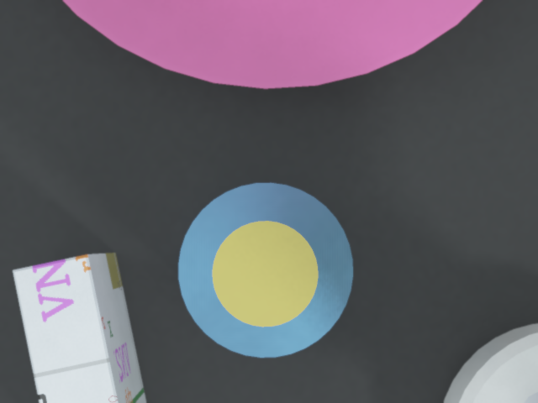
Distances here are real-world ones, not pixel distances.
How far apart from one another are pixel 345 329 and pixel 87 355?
0.119 m

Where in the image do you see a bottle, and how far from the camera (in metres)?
[266, 269], 0.301 metres

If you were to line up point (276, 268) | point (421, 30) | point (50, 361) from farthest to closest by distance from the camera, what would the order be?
point (421, 30), point (50, 361), point (276, 268)

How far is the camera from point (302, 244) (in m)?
0.302

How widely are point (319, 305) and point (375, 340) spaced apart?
12.3 centimetres

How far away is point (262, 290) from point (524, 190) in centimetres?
18.5

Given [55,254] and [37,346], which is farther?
[55,254]

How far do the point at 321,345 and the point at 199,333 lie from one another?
2.01 inches

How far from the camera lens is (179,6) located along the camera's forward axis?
438 millimetres

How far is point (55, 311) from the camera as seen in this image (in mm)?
376

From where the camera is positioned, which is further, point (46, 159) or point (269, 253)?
point (46, 159)

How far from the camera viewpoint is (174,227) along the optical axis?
44.7 cm

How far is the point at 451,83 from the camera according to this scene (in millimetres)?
449

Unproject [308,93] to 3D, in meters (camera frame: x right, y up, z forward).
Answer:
(0.016, 0.046, 0.449)

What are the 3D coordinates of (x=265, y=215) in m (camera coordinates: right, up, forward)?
(-0.001, -0.004, 0.325)

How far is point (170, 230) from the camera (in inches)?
17.59

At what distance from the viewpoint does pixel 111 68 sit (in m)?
0.449

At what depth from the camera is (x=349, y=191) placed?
44.7 centimetres
